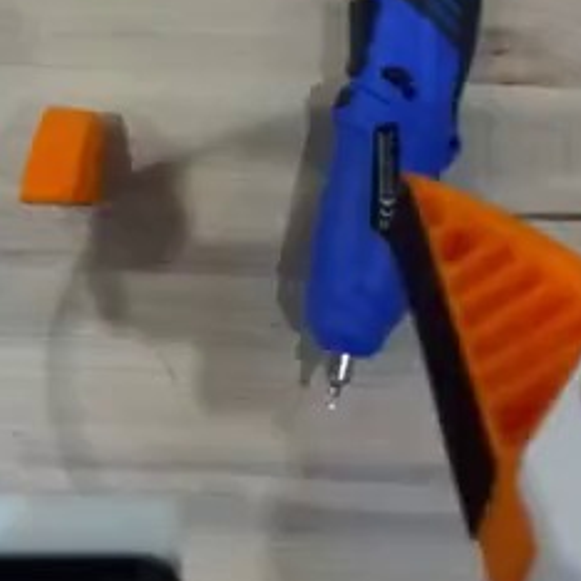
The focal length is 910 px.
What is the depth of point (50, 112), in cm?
37.4
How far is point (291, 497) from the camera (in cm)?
40.7
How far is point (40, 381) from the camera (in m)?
0.413
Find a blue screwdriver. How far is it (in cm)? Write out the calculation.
Position in the image: (388, 98)
Endpoints: (330, 128), (457, 152)
Span in the image = √((457 - 330)² + (152 - 128)²) = 129 px
True span ≈ 5.4 cm
Distance from the camera = focal length × true span / span in the image = 910 × 5.4 / 129 = 38.1 cm
